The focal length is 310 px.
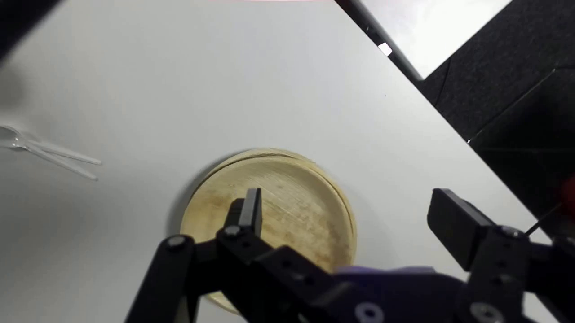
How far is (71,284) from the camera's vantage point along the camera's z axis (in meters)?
0.507

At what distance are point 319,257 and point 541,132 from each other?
1398mm

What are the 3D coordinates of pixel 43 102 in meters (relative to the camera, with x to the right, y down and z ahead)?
(-0.349, -0.086, 0.448)

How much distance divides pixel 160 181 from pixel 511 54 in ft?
4.715

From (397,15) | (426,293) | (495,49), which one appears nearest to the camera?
(426,293)

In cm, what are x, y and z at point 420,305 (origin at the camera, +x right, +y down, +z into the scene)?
(3.5, 3.7, 7.8)

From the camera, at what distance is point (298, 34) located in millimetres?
440

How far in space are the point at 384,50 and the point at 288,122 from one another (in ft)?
0.575

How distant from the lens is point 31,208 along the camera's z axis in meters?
0.479

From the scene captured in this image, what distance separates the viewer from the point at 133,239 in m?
0.494

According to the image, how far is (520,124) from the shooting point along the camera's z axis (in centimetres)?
132.2

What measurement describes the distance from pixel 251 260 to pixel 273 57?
39.4 centimetres

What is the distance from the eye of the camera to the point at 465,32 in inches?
17.19

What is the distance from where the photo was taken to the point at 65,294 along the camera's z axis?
1.674 ft

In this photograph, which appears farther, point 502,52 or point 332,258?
point 502,52

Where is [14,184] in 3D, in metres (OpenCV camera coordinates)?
(-0.410, 0.036, 0.471)

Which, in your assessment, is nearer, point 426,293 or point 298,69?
point 426,293

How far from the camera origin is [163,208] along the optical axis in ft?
1.592

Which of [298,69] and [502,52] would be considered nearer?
[298,69]

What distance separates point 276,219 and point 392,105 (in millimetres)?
246

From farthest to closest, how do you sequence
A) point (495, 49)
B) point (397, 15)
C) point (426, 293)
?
point (495, 49) > point (397, 15) > point (426, 293)

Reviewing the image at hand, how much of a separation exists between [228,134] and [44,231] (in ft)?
1.090

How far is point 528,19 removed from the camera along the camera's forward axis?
4.010ft
